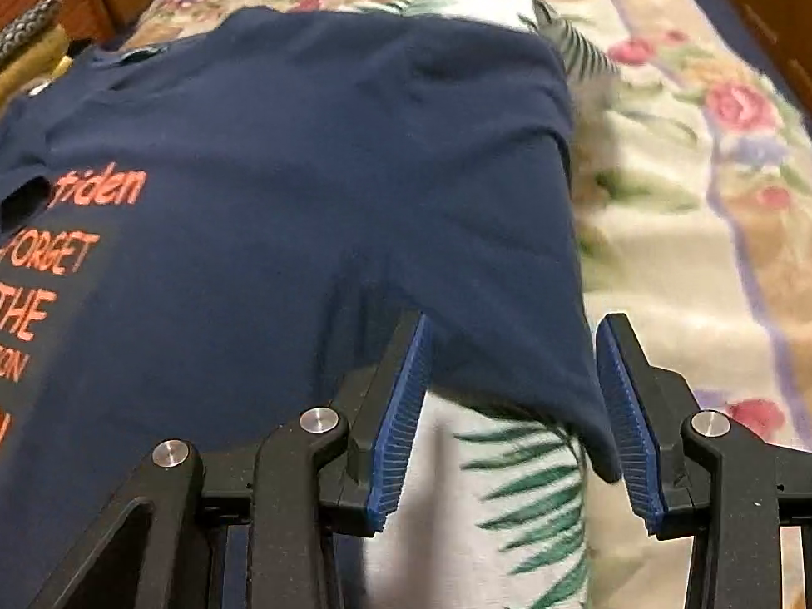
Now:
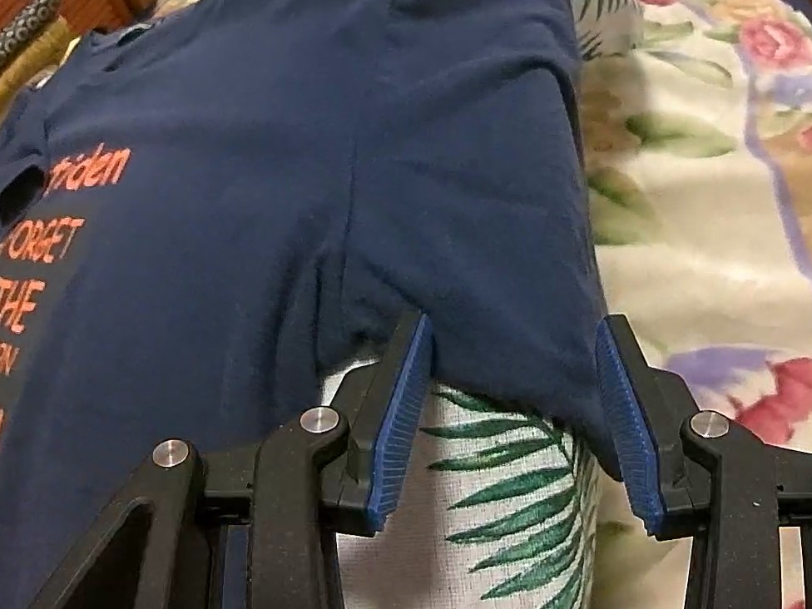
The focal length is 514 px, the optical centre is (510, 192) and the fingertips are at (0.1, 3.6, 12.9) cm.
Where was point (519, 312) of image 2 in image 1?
[543, 340]
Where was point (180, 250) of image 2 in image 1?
[212, 276]
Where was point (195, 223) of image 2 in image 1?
[226, 251]
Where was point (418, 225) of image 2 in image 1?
[450, 269]
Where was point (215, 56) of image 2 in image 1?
[230, 90]
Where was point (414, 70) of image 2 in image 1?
[435, 128]
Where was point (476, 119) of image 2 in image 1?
[494, 178]
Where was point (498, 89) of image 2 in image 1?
[511, 153]
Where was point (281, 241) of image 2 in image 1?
[318, 277]
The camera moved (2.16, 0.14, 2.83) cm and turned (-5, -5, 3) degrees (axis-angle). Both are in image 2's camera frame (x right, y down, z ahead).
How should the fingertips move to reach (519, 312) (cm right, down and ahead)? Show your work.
In image 1: (543, 340)
Lens distortion: small
Corrected for the turn = (543, 340) rotated by (5, 5, -3) degrees = (594, 291)
Parallax in x = 594 − 519 = 75 px
Pixels from centre = 594 − 510 = 84 px
Depth = (focal length × move right − pixels from centre × move ahead) ÷ parallax = (514 × 2.16 − 84 × 2.83) ÷ 75 = (1110.24 − 237.72) ÷ 75 = 872.52 ÷ 75 = 11.6 cm
Right of the camera = (x − centre x) × depth ÷ focal length = (519 − 510) × 11.6 ÷ 514 = 0.2 cm
Down from the camera = (y − centre y) × depth ÷ focal length = (312 − 192) × 11.6 ÷ 514 = 2.7 cm
Offset = (right, down, depth) − fingertips = (0.2, 2.7, 11.6) − (0.1, 3.6, 12.9) = (0.1, -0.9, -1.3) cm
If I closed now, would that point be between the fingertips? maybe
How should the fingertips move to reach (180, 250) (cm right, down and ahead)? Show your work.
In image 1: (212, 276)
Lens distortion: too large to triangulate
Depth ≈ 16.2 cm
Right of the camera ≈ -12.3 cm
Down from the camera ≈ 2.2 cm
Offset = (right, down, depth) − fingertips = (-12.3, 2.2, 16.2) − (0.1, 3.6, 12.9) = (-12.4, -1.4, 3.3) cm
If I closed now, would that point be between the fingertips? no
